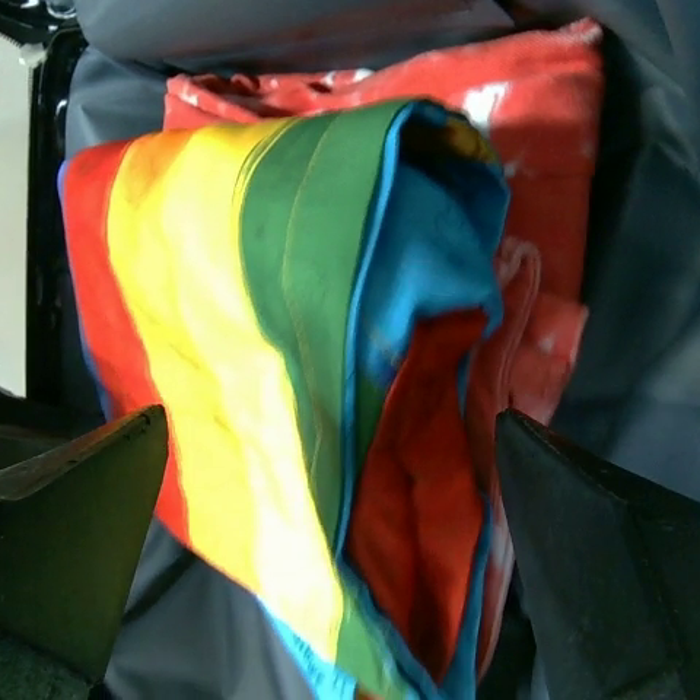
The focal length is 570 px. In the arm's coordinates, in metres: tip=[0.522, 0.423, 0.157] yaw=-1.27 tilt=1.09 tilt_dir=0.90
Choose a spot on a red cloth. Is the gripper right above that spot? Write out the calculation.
Red cloth: pixel (546, 75)
Going straight down, the gripper lands at: (323, 422)
Gap right in the picture ≈ 0.031 m
Gap up in the picture ≈ 0.097 m
Picture right, in the arm's axes = (cos(yaw), sin(yaw)) = (cos(-1.27), sin(-1.27)) = (0.296, -0.955)
Picture up, in the arm's axes = (-sin(yaw), cos(yaw)) = (0.955, 0.296)
Move = gap right × picture right + gap up × picture up = 0.031 × (0.296, -0.955) + 0.097 × (0.955, 0.296) = (0.102, -0.001) m
Goal = tip + move = (0.522, 0.423) + (0.102, -0.001) = (0.624, 0.422) m
Length of the move = √(0.102² + (-0.001)²) = 0.102 m
Lined up (within 0.02 m)? 0.102 ≥ 0.02, so no
